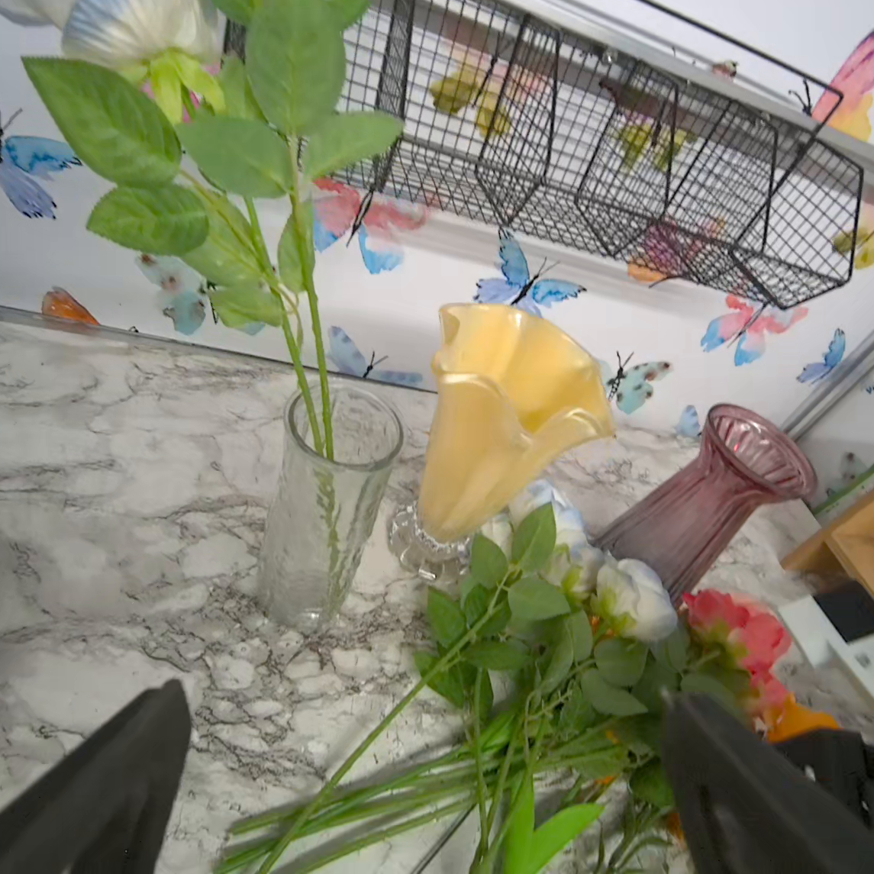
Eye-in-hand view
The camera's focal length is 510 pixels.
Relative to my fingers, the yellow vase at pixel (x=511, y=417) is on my right.
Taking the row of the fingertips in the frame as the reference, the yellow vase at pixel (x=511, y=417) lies above it.
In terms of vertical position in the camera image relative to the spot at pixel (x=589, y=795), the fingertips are further up.
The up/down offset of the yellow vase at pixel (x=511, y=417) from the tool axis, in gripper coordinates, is 59 millimeters down.
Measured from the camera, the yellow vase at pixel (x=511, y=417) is 333 millimeters away.
